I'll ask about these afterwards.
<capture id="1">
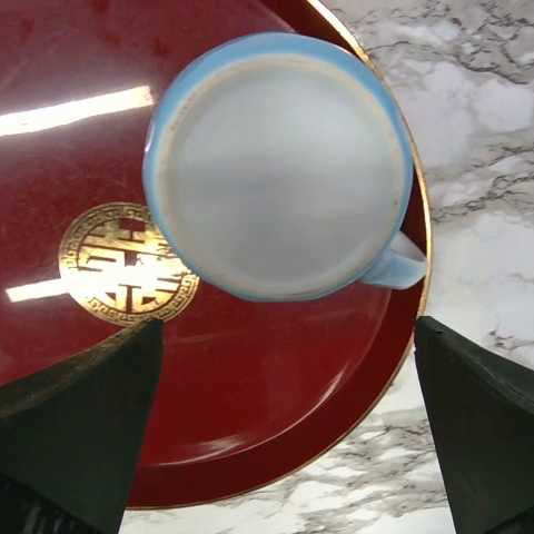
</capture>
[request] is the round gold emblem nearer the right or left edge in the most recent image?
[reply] Left.
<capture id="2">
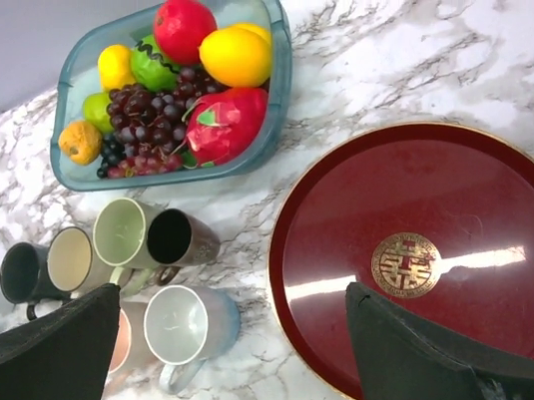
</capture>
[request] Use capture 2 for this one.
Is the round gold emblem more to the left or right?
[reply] Right.
